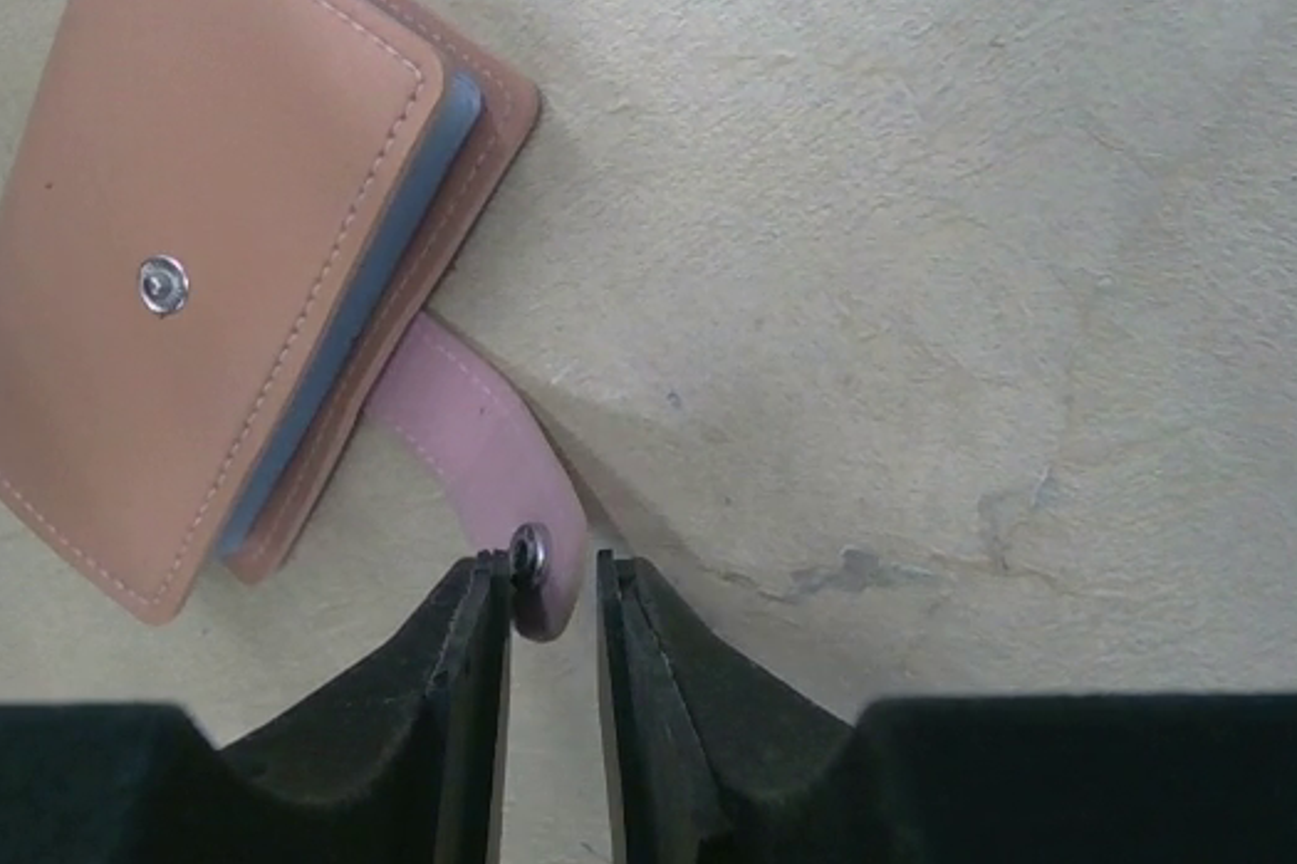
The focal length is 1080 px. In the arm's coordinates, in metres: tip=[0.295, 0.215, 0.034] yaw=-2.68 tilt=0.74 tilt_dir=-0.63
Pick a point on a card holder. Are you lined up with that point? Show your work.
Card holder: pixel (275, 129)
Spot straight below the gripper: (614, 487)
Offset right in the picture ≈ -0.041 m
Offset up in the picture ≈ 0.055 m
Picture right, in the arm's axes = (cos(yaw), sin(yaw)) = (cos(-2.68), sin(-2.68)) = (-0.895, -0.445)
Picture up, in the arm's axes = (-sin(yaw), cos(yaw)) = (0.445, -0.895)
Move = offset right · picture right + offset up · picture up = -0.041 · (-0.895, -0.445) + 0.055 · (0.445, -0.895) = (0.061, -0.031) m
Target = tip + move = (0.295, 0.215) + (0.061, -0.031) = (0.356, 0.184) m
Distance to move = √(0.061² + (-0.031)²) = 0.068 m
Lined up (within 0.02 m)? 0.068 ≥ 0.02, so no
